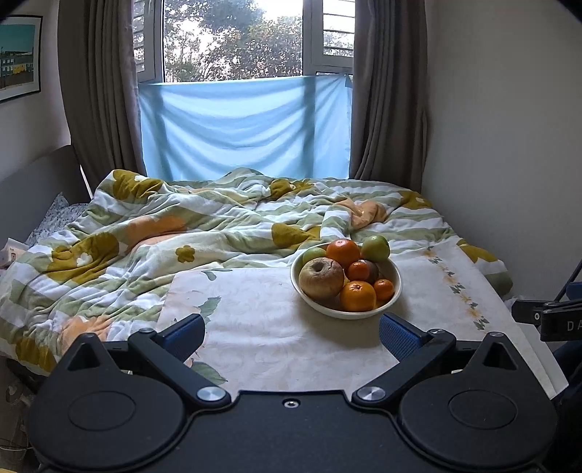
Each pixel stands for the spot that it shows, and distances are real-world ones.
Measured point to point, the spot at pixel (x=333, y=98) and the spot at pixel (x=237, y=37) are 27.2 in apart.
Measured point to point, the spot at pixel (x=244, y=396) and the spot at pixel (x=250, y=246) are 33.1 in apart.
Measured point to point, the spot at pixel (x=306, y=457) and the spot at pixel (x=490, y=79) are 51.5 in apart.
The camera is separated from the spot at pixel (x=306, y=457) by 1.7 in.
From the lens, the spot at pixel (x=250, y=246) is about 35.1 in away.
